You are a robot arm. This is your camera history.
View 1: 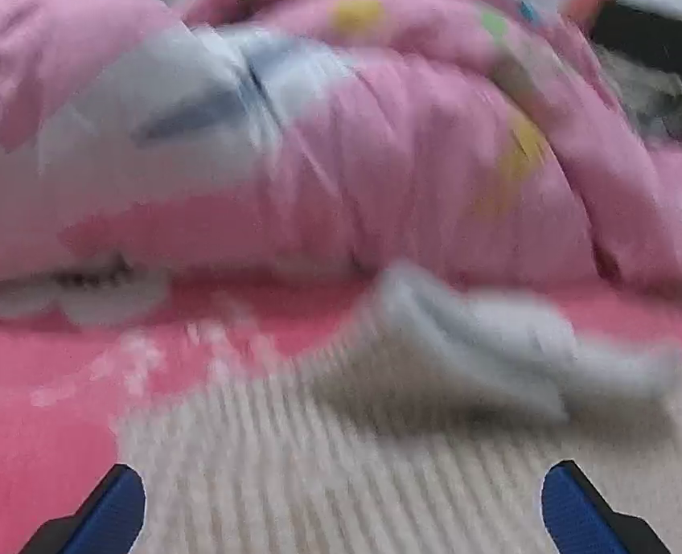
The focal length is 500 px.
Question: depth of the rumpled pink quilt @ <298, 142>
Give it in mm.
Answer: 369 mm

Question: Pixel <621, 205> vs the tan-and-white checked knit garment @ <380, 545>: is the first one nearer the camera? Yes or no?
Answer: no

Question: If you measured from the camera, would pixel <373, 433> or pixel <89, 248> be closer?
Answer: pixel <373, 433>

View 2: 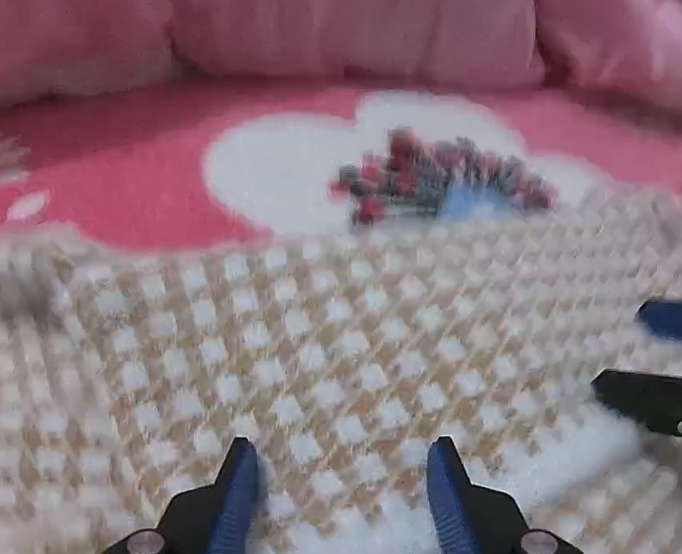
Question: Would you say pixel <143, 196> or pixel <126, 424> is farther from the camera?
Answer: pixel <143, 196>

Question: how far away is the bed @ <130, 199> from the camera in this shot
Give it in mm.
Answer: 210 mm

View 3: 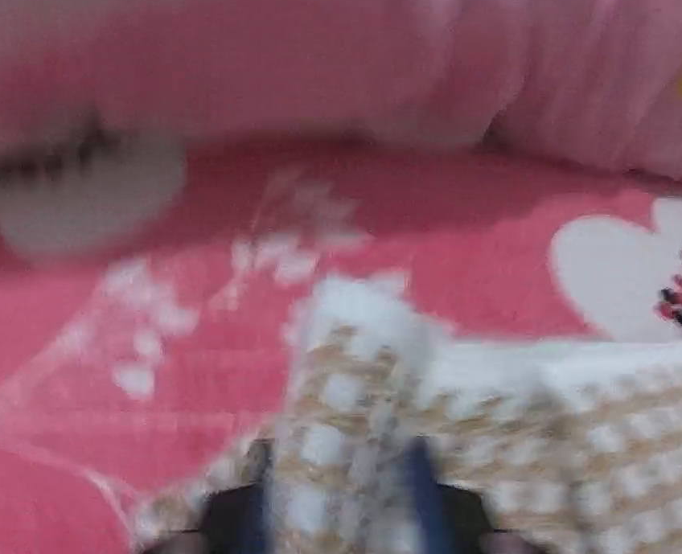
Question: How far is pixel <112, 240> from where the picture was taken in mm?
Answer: 203 mm

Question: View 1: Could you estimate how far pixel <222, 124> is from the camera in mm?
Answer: 343 mm

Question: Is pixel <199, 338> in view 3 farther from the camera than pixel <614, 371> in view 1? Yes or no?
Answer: no

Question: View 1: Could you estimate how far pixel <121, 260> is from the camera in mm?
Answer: 409 mm

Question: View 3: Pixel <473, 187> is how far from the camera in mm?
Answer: 251 mm

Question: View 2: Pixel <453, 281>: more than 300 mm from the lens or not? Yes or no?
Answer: no

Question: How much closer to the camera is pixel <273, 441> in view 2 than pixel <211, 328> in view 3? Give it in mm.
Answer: 55 mm

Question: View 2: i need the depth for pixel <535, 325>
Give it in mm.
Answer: 165 mm

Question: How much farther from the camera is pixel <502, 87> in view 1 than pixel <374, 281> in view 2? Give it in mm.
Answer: 284 mm

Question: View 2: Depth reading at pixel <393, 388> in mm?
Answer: 139 mm

